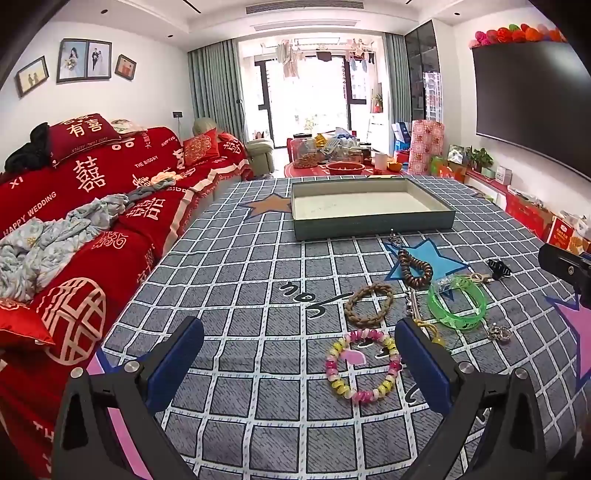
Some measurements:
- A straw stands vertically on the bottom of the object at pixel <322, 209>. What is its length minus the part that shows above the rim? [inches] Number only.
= 1
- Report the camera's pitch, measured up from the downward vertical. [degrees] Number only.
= 61
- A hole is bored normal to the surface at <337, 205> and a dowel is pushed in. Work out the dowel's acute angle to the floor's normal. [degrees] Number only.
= 2
